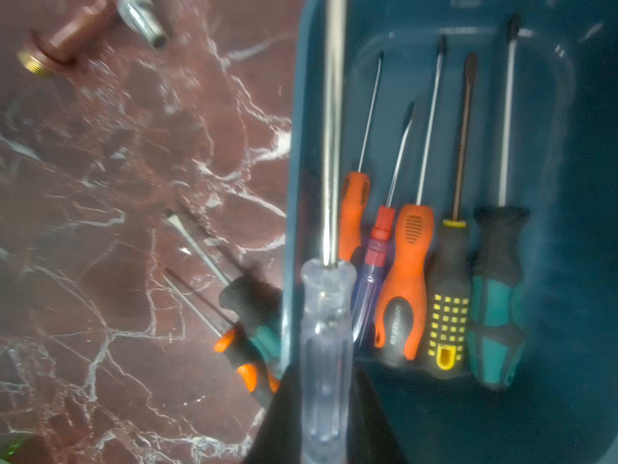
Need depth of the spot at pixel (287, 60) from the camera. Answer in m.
Approx. 0.188 m
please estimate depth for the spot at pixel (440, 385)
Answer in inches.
Approx. 7.1 in
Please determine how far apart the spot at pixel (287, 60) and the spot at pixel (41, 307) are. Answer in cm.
Approx. 32.6 cm
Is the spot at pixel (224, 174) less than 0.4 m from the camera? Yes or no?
Yes
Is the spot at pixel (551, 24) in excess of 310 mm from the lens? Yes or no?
No
